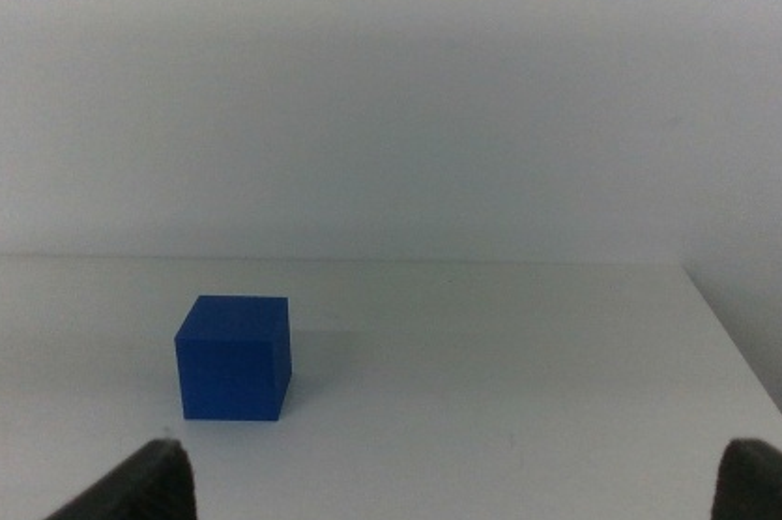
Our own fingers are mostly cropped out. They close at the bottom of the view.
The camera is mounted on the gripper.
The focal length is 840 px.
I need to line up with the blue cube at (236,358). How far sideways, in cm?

From here, 9.6 centimeters left.

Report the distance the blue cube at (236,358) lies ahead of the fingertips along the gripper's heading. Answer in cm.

It's 29.5 centimeters.

